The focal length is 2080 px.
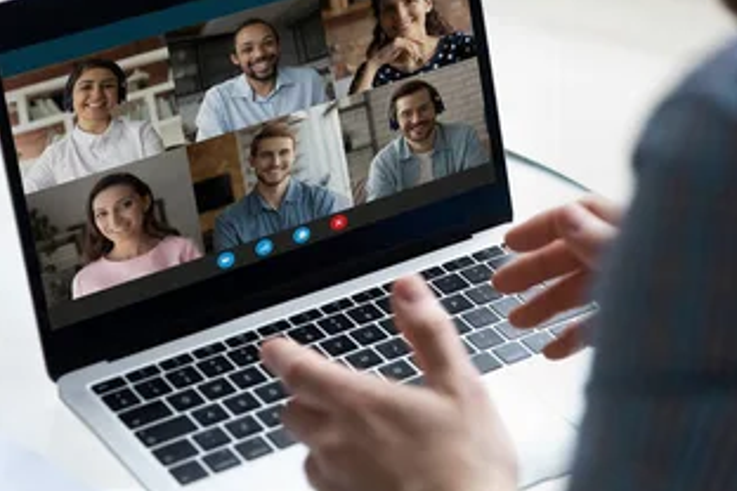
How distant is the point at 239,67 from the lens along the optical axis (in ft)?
4.33

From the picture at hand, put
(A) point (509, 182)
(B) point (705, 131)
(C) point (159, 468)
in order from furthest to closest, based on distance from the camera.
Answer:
(A) point (509, 182) > (C) point (159, 468) > (B) point (705, 131)

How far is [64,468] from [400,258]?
0.30 meters

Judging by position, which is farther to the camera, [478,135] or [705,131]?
[478,135]

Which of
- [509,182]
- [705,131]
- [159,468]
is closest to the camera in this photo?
[705,131]

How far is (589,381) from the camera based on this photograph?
723 mm

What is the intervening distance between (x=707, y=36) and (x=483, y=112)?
1414 millimetres

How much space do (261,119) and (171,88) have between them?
63 mm

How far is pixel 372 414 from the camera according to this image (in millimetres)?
1025

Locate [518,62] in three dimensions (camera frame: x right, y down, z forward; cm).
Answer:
(19, -24, 266)

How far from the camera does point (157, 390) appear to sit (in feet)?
4.16

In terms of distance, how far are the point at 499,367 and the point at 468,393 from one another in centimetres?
26

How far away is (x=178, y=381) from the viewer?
127 cm

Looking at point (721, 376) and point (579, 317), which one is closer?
point (721, 376)

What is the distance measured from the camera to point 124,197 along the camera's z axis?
1294mm

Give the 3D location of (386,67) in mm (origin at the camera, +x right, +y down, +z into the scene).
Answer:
(12, -116, 1354)

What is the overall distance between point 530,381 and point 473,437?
26cm

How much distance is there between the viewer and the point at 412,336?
1054mm

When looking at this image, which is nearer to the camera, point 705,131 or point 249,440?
point 705,131

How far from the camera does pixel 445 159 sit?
4.54 feet

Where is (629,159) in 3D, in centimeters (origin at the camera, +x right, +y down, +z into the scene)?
(9, -3, 70)

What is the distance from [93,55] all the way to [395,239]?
0.79ft

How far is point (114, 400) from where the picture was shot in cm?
126
